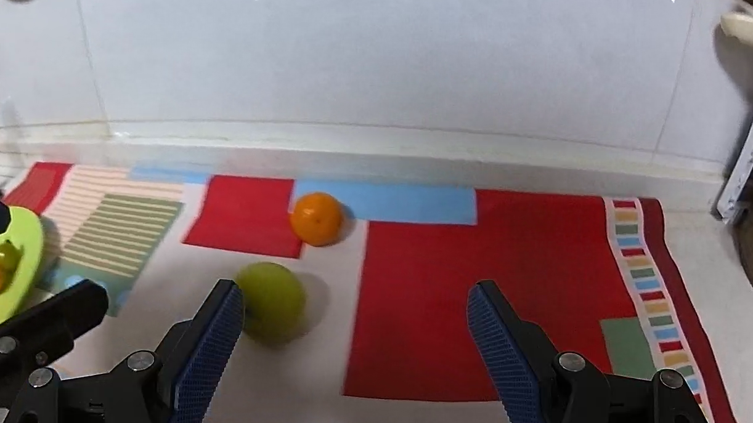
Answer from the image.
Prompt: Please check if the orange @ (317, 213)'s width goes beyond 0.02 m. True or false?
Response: true

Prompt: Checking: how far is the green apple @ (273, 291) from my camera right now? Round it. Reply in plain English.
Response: Somewhere near 0.20 m.

